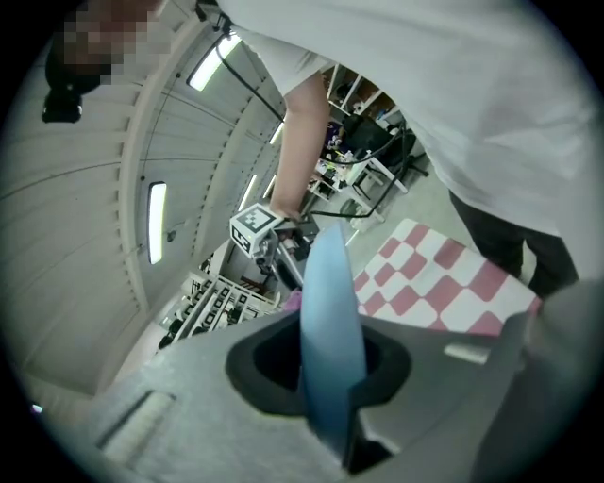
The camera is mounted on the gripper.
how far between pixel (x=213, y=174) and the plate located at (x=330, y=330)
~3.70 m
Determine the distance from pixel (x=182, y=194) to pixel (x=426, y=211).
~3.72 m
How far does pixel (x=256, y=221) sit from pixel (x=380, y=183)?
~2.56 m
